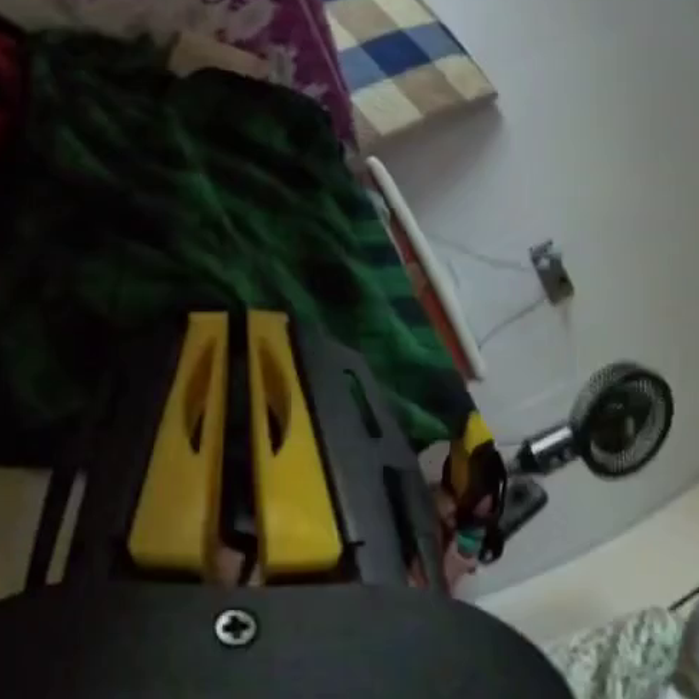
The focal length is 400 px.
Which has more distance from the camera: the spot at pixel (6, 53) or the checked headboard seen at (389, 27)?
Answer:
The checked headboard seen at (389, 27).
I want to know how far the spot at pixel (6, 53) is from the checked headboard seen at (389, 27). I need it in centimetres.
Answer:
170 centimetres.
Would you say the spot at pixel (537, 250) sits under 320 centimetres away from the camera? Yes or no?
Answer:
Yes.
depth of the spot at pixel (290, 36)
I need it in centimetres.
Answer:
72 centimetres.
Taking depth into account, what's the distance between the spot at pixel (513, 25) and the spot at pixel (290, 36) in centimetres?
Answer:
152 centimetres.
